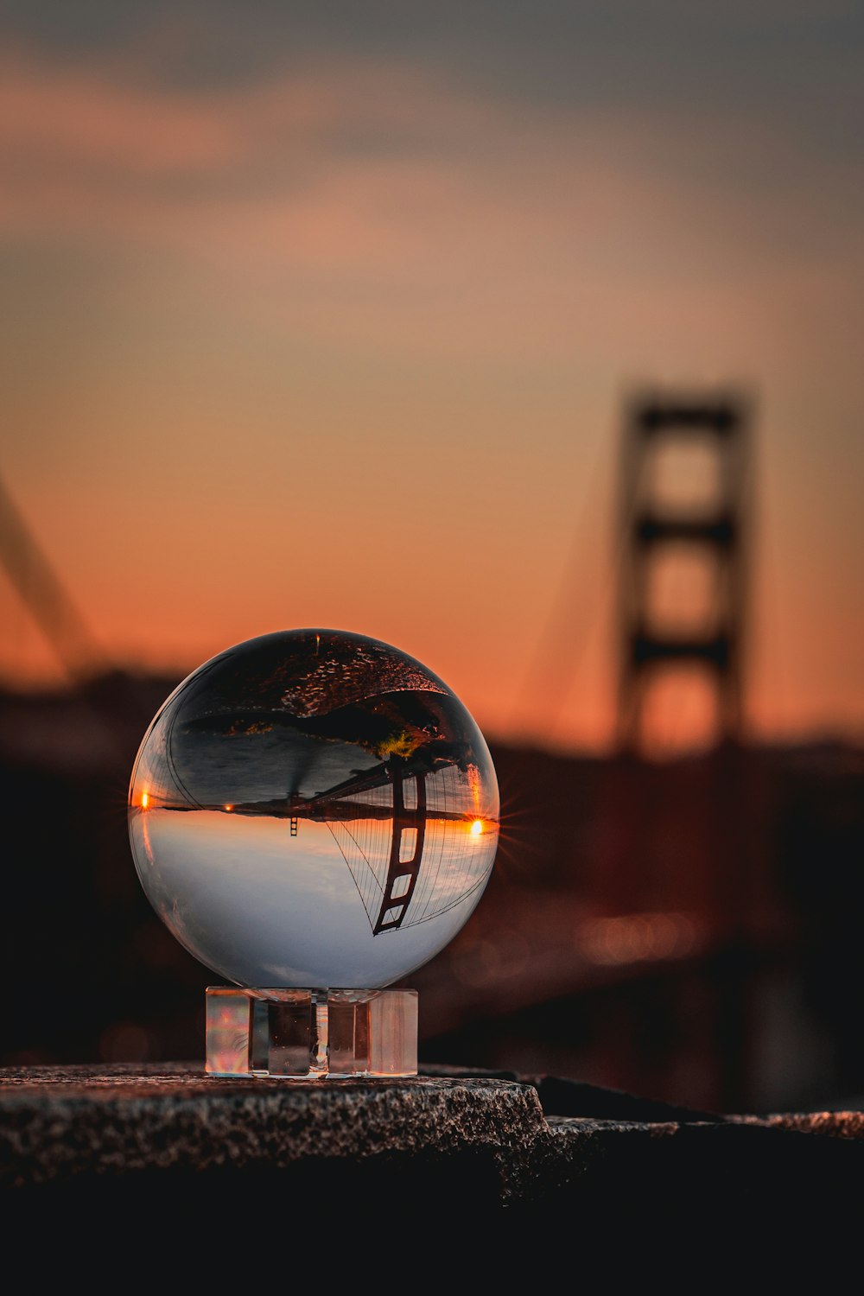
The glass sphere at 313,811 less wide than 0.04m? No.
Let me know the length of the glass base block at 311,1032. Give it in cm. About 4.6cm.
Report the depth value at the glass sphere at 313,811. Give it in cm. About 59.2cm.
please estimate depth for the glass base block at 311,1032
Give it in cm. About 60.5cm.
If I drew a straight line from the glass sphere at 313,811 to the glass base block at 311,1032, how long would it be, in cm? About 5.1cm.
